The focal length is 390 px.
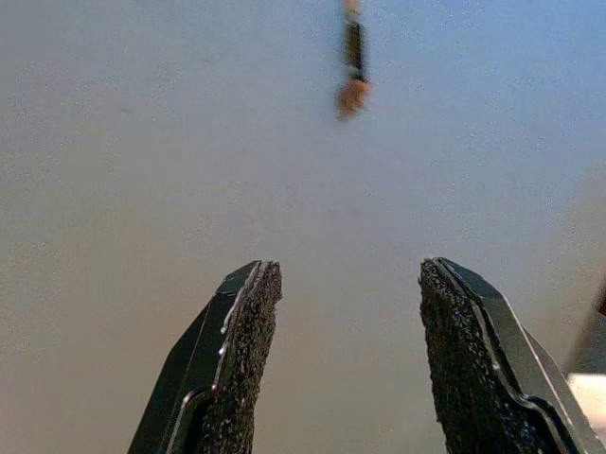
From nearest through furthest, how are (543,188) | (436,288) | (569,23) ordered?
(436,288), (569,23), (543,188)

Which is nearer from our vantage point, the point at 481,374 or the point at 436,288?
the point at 481,374

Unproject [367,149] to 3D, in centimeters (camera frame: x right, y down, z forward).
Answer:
(5.1, -7.1, 33.3)

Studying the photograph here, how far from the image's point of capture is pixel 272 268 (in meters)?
0.11

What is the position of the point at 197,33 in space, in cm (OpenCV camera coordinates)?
(-8.2, -14.9, 29.1)

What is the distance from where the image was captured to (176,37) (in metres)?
0.29

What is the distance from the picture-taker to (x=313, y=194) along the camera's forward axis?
1.161 ft

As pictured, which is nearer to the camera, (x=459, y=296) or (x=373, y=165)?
(x=459, y=296)

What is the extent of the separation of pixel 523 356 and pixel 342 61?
10.77 inches

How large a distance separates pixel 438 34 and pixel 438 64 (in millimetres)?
21

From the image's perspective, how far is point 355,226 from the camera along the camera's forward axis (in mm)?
369

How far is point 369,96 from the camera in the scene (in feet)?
1.02

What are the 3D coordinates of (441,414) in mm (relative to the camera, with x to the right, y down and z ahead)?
(30, 41, 90)

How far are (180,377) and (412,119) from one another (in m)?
0.30

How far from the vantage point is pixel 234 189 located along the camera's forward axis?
35.3 centimetres

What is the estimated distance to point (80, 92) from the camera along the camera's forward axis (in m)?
0.31

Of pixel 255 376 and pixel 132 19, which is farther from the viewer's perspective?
pixel 132 19

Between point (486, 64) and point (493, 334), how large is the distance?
287mm

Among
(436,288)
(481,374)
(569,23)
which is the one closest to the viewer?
(481,374)

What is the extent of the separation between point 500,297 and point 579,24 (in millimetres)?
305

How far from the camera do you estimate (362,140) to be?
0.33 metres

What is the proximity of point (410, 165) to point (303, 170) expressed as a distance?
9.2 centimetres

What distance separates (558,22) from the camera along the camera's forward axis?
0.29 meters
